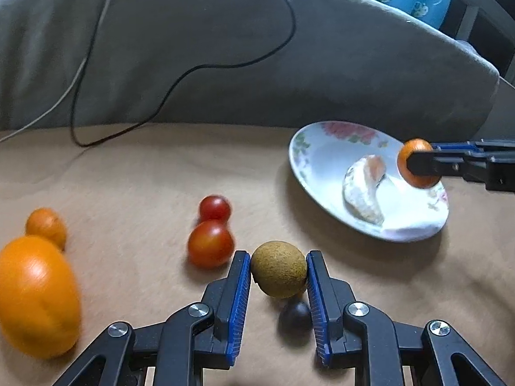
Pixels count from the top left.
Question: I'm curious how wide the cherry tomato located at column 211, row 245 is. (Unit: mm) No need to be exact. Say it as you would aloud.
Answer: Thirty-one millimetres.

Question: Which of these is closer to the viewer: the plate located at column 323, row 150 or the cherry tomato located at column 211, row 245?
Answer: The cherry tomato.

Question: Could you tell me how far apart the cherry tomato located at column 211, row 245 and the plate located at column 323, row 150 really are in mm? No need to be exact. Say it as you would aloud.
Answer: One hundred seventy-four millimetres.

